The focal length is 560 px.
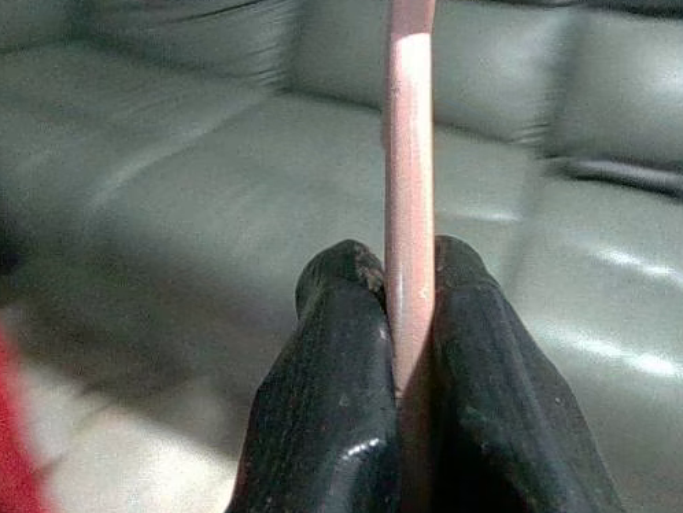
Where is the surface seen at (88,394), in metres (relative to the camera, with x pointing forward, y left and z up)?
(0.998, 0.449, -0.245)

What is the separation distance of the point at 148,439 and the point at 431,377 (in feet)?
3.192

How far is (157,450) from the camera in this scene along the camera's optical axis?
0.922 meters

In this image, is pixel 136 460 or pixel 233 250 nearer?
pixel 233 250

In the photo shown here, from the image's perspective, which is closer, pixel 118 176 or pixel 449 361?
pixel 449 361

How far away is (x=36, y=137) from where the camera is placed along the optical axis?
2.798ft

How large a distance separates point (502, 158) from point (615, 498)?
3.005ft

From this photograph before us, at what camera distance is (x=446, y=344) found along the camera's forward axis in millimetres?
64

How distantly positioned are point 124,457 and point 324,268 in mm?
956

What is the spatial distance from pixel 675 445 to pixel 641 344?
0.108m

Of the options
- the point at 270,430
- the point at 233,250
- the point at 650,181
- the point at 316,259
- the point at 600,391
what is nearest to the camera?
the point at 270,430

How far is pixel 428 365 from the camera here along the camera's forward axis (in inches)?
2.69

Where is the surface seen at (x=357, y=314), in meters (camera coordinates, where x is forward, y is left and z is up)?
(0.068, -0.002, -0.007)

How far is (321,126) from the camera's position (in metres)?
0.941

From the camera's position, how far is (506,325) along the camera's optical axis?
6.6 cm

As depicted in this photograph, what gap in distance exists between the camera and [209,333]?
0.799 meters

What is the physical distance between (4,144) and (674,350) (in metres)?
0.953

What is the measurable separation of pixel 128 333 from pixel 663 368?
30.83 inches

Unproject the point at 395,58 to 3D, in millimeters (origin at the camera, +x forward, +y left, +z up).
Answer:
(80, -8, 29)

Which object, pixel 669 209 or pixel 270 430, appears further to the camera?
pixel 669 209

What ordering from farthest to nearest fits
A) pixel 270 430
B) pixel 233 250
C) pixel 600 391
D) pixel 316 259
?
pixel 233 250 → pixel 600 391 → pixel 316 259 → pixel 270 430

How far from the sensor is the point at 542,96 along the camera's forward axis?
94.6 centimetres

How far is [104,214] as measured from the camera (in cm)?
78.4
